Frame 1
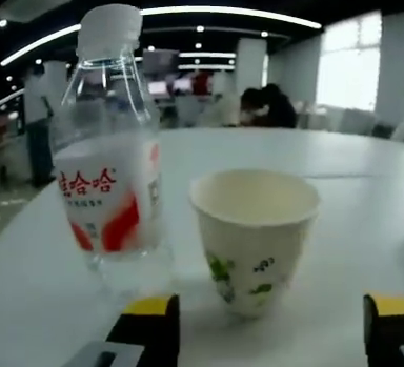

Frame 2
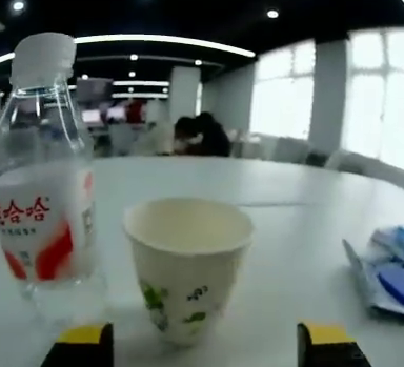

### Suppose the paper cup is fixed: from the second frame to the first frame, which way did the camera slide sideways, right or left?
left

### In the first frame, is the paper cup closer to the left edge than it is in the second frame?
no

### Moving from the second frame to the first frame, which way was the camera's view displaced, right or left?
left

